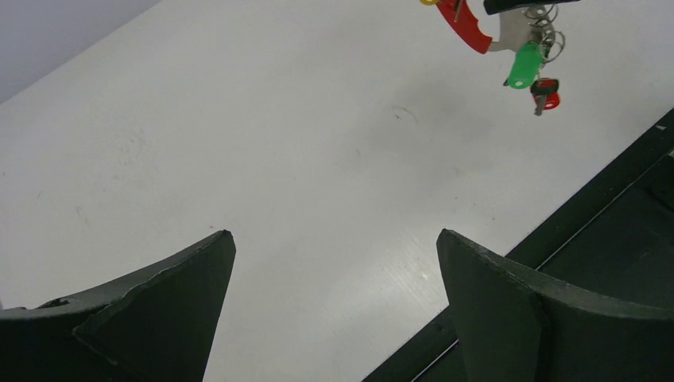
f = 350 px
* **the green tag seen at x=524, y=65 width across:** 0.021 metres
* **physical length of the green tag seen at x=524, y=65:** 0.040 metres
* **real distance the black mounting rail seen at x=604, y=183 to the green tag seen at x=524, y=65:** 0.248 metres
